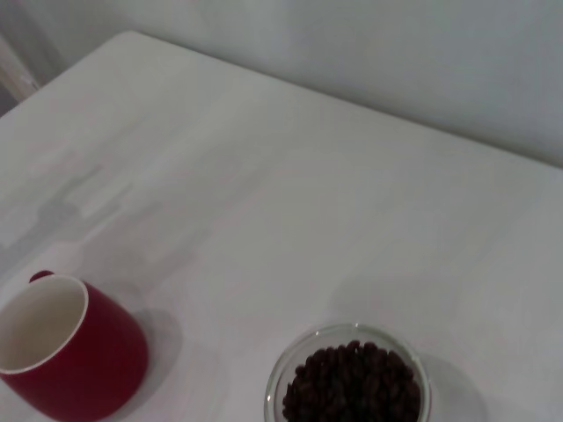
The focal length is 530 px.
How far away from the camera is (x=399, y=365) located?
288 millimetres

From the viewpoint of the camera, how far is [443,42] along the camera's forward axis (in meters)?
0.43

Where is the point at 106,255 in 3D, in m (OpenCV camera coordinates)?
(-0.173, 0.041, 0.510)

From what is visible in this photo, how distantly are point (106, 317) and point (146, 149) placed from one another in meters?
0.28

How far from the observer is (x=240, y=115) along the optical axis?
1.953 ft

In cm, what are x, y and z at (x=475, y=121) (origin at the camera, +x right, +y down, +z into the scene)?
(16.4, -7.9, 46.8)

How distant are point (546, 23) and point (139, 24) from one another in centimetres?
61.4

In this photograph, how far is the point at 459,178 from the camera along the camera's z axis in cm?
44.1

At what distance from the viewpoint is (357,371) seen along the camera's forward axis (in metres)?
0.30

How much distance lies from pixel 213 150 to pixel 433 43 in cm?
24.7

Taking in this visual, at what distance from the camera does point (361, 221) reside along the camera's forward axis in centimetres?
44.2

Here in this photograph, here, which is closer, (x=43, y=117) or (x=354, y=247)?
(x=354, y=247)

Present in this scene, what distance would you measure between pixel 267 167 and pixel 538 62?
9.87 inches

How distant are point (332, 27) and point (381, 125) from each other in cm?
10.4

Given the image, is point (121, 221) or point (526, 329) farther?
point (121, 221)

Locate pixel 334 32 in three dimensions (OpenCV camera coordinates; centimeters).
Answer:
(4.5, -17.2, 51.1)

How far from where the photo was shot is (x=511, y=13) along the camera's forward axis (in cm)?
37.2

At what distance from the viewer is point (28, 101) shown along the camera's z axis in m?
0.78

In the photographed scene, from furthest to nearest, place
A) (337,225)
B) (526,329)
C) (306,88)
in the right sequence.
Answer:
(306,88) > (337,225) > (526,329)

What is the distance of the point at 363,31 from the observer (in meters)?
0.48

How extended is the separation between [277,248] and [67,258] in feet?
0.72

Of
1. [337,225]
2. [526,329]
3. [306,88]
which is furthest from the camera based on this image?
[306,88]

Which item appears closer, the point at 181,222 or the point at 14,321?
the point at 14,321
